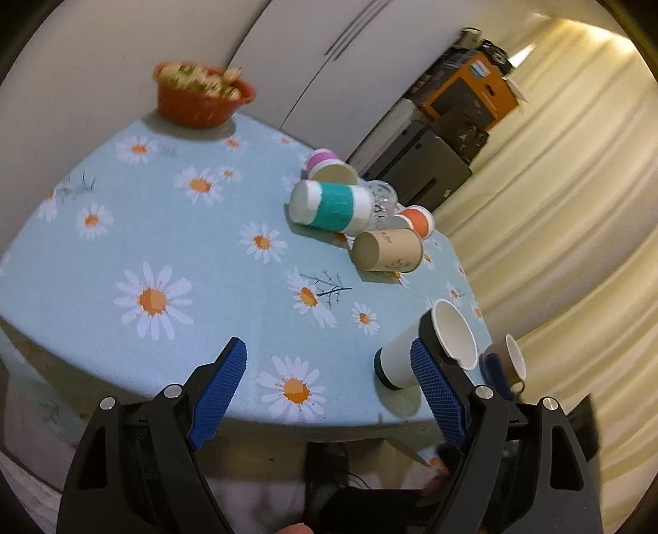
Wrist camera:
What's the actual width across the tan cup near (396, 249)? [centimeters] Just the number.

5.5

Can you tell how far the tan cup near (396, 249) is from the camera? [centimeters] Just the number.

32.4

